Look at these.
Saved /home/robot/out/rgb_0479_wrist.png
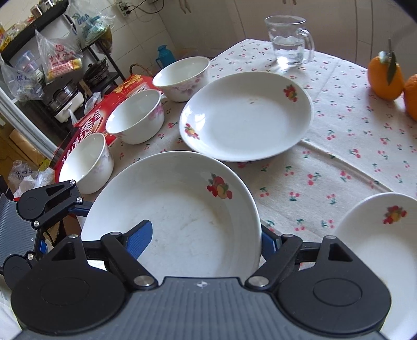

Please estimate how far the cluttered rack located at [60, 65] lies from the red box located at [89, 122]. 707 millimeters.
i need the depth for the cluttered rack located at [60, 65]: 752 millimeters.
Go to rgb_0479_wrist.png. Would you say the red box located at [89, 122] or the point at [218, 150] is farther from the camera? The red box located at [89, 122].
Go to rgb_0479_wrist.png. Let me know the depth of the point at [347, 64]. 266 millimeters.
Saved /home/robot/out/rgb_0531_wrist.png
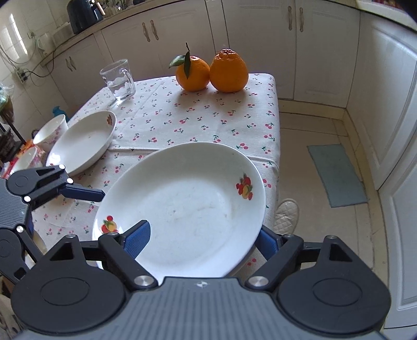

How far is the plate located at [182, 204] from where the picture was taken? 199 millimeters.
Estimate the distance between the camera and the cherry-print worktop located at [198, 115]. 337 millimeters.
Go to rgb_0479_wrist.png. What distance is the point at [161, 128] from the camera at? 320 millimeters.
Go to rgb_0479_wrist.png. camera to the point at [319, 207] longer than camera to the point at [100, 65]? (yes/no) No.
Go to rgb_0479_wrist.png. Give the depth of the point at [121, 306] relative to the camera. 44 millimeters.
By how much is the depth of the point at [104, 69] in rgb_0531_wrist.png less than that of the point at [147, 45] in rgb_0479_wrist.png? 981 millimeters.
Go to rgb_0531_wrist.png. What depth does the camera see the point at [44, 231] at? 236 millimeters.
